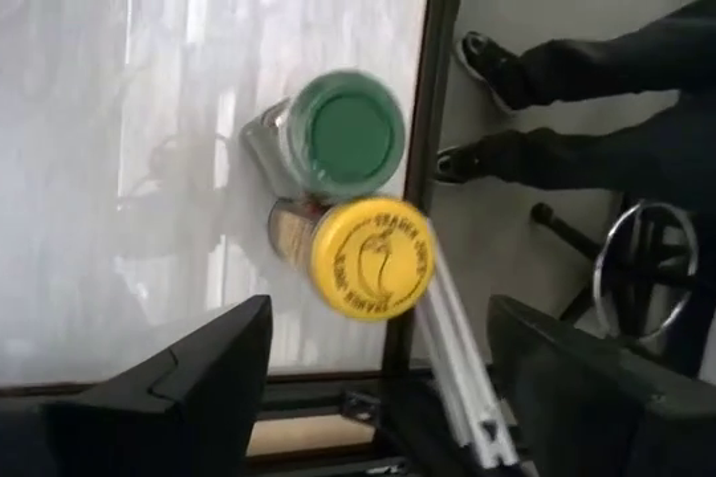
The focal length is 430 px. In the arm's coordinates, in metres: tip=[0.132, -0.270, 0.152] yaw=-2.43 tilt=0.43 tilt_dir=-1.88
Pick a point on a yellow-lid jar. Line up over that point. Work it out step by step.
Yellow-lid jar: at (371, 259)
Going straight down, the gripper lands at: (313, 271)
Error right in the image ≈ 0.022 m
Error up in the image ≈ 0.004 m
Image right, in the arm's axes = (cos(yaw), sin(yaw)) = (cos(-2.43), sin(-2.43)) = (-0.757, -0.653)
Image up, in the arm's axes = (-sin(yaw), cos(yaw)) = (0.653, -0.757)
Move = error right * image right + error up * image up = 0.022 * (-0.757, -0.653) + 0.004 * (0.653, -0.757) = (-0.014, -0.017) m
Target = tip + move = (0.132, -0.270) + (-0.014, -0.017) = (0.118, -0.287) m
Distance to move = sqrt((-0.014)^2 + (-0.017)^2) = 0.022 m
Lined up to begin with (within 0.02 m)? 0.022 >= 0.02, so no
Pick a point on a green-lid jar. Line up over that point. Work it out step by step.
Green-lid jar: at (342, 131)
Going straight down, the gripper lands at: (313, 271)
Error right in the image ≈ 0.010 m
Error up in the image ≈ 0.052 m
Image right, in the arm's axes = (cos(yaw), sin(yaw)) = (cos(-2.43), sin(-2.43)) = (-0.757, -0.653)
Image up, in the arm's axes = (-sin(yaw), cos(yaw)) = (0.653, -0.757)
Move = error right * image right + error up * image up = 0.010 * (-0.757, -0.653) + 0.052 * (0.653, -0.757) = (0.026, -0.046) m
Target = tip + move = (0.132, -0.270) + (0.026, -0.046) = (0.158, -0.316) m
Distance to move = sqrt(0.026^2 + (-0.046)^2) = 0.053 m
Lined up to begin with (within 0.02 m)? 0.053 >= 0.02, so no
